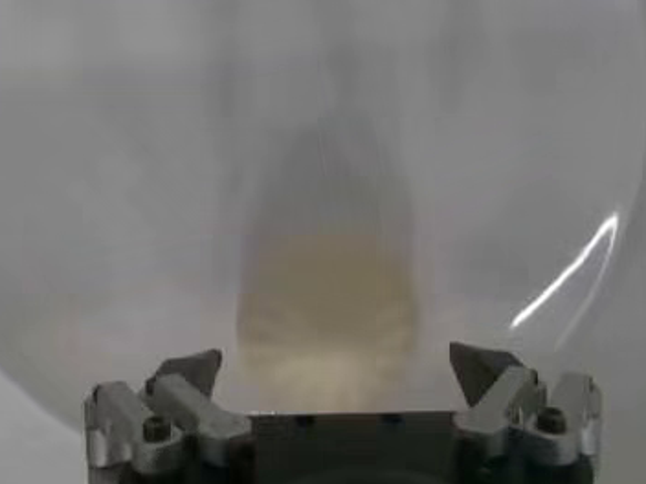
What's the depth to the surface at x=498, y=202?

Around 11.4 inches.

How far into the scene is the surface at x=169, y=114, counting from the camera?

Around 10.2 inches.

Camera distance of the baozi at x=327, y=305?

Around 11.0 inches.

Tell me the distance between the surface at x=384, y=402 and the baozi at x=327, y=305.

Around 2.1 inches.

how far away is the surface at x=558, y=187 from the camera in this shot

Around 11.4 inches.

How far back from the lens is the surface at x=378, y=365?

Around 11.2 inches.

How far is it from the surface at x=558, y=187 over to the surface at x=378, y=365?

Around 4.7 inches.

